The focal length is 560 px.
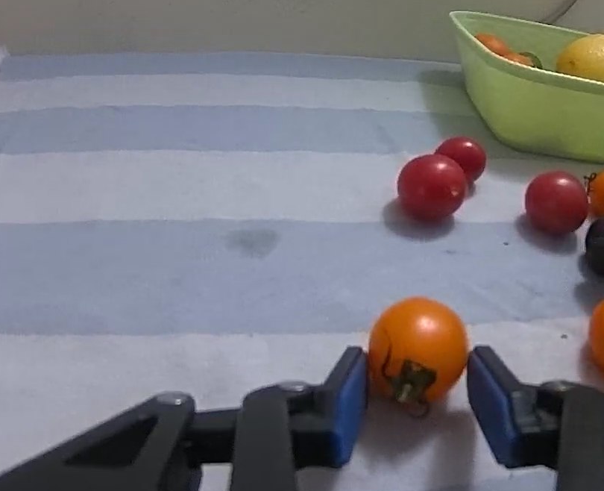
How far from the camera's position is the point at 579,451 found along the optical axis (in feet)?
0.240

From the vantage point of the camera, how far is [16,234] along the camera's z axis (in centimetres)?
22.3

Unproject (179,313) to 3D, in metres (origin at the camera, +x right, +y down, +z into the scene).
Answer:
(-0.044, 0.024, 0.196)

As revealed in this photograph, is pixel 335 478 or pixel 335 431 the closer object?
pixel 335 431

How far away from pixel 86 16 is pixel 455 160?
325mm

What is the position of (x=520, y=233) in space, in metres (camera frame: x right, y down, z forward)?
(0.102, -0.006, 0.245)

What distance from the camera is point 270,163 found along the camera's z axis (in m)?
0.280

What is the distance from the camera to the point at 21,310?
0.190m

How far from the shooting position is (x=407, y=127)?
0.328 metres

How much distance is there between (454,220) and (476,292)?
0.159ft

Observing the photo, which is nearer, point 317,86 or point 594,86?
point 594,86

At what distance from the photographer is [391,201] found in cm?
25.9

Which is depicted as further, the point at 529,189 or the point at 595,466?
the point at 529,189

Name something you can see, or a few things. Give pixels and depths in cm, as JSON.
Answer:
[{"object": "orange tomato", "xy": [417, 349], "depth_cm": 14.7}, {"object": "striped worktop", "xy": [115, 241], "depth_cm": 22.4}]

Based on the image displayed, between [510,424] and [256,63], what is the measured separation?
35.8 centimetres

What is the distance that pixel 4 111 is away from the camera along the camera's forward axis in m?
0.317

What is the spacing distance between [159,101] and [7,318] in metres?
0.189

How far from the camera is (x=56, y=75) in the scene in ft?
1.213
